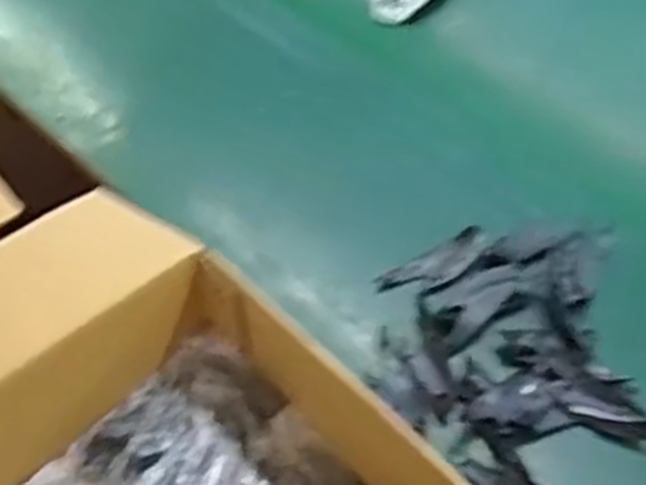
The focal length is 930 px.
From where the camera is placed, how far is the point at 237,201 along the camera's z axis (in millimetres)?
866

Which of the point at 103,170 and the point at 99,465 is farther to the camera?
the point at 103,170

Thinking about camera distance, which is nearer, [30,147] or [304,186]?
[304,186]

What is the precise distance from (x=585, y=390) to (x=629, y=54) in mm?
725

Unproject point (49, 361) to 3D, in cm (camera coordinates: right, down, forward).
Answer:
(-19.5, 8.5, 64.7)

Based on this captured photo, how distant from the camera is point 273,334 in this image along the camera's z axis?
68.1cm

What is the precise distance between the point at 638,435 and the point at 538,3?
848 millimetres

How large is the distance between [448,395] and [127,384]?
0.249 m

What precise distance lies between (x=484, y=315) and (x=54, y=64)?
588 millimetres

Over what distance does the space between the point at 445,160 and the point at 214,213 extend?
0.222m

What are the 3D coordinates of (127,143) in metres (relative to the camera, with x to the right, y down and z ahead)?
(-0.204, -0.104, 0.951)

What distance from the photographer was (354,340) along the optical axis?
76.2cm

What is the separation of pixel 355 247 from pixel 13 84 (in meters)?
0.466

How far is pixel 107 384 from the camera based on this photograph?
70.9cm

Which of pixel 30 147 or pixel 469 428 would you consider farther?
pixel 30 147

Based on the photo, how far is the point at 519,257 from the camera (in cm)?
81.2

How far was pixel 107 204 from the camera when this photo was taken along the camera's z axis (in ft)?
2.641

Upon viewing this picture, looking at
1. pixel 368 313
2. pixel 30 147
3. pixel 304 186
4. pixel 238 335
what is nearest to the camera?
pixel 238 335

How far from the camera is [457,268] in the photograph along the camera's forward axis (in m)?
0.805

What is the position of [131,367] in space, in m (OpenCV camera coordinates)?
(-0.149, 0.097, 0.714)

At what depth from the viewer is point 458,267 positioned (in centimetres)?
80.6

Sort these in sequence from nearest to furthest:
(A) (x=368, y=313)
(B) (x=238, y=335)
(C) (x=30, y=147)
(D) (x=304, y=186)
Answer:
1. (B) (x=238, y=335)
2. (A) (x=368, y=313)
3. (D) (x=304, y=186)
4. (C) (x=30, y=147)

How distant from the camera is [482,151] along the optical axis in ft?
2.938
